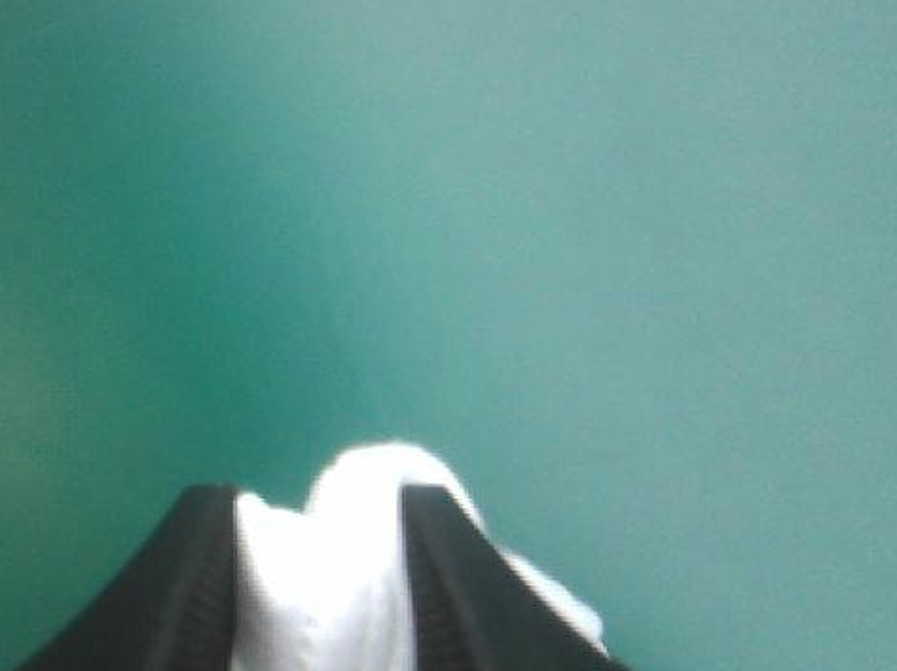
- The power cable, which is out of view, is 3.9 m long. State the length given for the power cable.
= 3.9 m
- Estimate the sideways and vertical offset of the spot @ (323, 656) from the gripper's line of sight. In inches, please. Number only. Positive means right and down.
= +0.0, +0.4
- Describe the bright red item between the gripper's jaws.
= The item between the jaws is white, not red.
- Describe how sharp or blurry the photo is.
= The photo is soft and blurry, with little fine detail visible.
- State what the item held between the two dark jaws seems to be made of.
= Soft fabric, it seems
